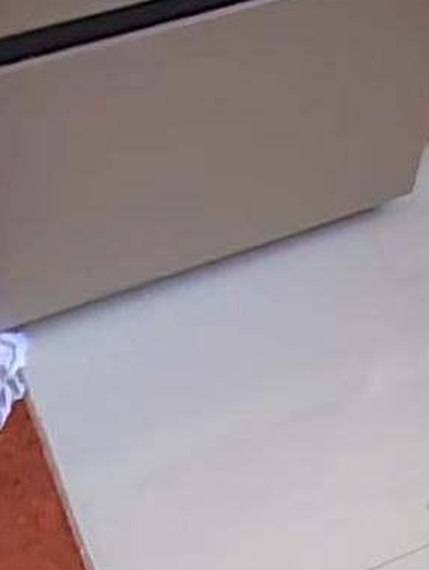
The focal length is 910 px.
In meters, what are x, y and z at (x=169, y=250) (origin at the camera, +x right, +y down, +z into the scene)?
(-0.067, -0.050, 1.424)

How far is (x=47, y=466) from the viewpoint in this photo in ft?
3.748

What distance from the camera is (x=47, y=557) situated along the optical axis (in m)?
1.073

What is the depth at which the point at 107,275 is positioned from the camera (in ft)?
4.769

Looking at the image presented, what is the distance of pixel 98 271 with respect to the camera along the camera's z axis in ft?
4.751

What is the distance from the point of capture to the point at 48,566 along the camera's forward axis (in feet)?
3.497

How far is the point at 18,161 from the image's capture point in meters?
1.284

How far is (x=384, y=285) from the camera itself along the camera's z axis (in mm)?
2180

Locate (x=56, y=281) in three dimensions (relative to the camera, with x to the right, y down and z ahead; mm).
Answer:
(-244, -1, 1459)

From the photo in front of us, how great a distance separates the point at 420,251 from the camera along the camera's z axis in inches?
84.44

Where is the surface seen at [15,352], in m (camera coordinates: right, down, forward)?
(-0.256, 0.091, 1.211)

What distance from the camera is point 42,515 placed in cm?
109.7

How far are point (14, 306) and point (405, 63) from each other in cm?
70.8
